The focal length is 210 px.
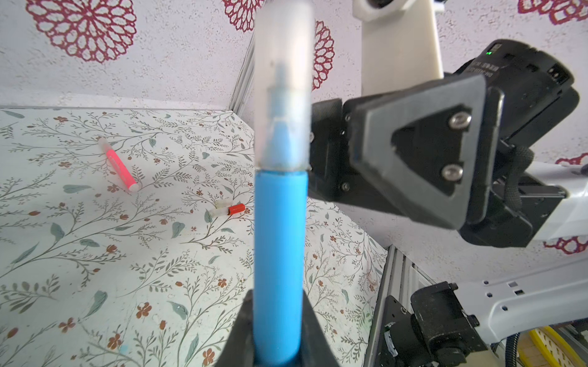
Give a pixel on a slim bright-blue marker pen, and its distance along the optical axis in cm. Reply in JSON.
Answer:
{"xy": [277, 255], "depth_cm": 5.8}

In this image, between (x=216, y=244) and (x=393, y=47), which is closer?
(x=393, y=47)

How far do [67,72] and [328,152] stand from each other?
23.18 inches

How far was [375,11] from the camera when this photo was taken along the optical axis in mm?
124

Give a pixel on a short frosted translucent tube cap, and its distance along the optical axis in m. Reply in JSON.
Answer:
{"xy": [284, 78], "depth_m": 0.051}

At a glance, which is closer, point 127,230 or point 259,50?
point 259,50

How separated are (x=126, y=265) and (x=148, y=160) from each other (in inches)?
8.59

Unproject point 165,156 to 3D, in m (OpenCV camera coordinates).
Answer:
(-0.287, -0.056, 0.443)

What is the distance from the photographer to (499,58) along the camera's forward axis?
0.516 feet

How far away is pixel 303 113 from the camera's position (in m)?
0.055

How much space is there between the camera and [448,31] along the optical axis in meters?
0.505

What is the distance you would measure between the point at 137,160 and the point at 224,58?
1.455 ft

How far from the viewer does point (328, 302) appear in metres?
0.401

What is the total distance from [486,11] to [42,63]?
2.962 feet

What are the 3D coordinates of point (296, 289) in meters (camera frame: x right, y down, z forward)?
(0.000, 0.030, 0.063)

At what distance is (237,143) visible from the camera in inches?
25.15

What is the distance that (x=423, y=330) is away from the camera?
334 mm

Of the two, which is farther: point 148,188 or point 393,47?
point 148,188

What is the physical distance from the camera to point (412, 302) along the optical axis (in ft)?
1.214

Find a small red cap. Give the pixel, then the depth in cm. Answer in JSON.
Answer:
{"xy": [236, 208], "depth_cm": 42.7}
